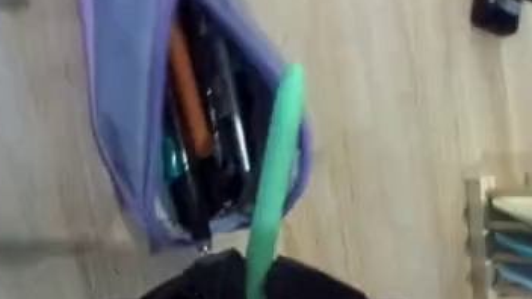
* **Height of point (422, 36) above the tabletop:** 0.0 inches
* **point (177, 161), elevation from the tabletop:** 1.4 inches
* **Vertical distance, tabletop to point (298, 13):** 0.0 inches
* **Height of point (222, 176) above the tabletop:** 1.5 inches
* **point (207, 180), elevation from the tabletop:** 1.5 inches
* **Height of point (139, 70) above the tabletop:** 2.6 inches
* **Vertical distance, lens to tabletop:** 13.5 inches
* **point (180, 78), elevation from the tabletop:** 1.6 inches
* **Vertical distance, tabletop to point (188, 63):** 1.6 inches
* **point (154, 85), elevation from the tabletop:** 2.9 inches
